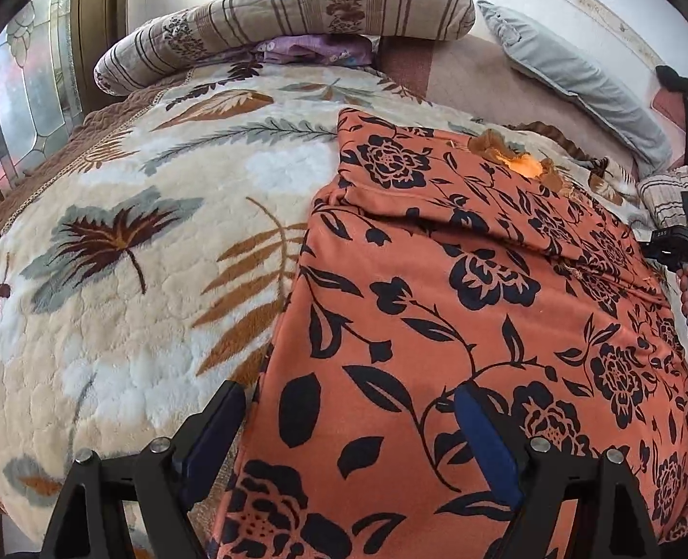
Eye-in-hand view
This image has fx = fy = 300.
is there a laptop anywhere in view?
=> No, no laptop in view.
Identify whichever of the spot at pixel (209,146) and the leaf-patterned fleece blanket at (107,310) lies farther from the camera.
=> The spot at pixel (209,146)
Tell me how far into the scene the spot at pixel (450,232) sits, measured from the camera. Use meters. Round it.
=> 0.21 meters
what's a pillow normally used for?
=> It supports your head while you rest or sleep.
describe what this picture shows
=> A gripper's jaws are in front of an orange cloth with a black floral print, partly folded over on a bed with a cream leaf-patterned cover and pillows at the back.
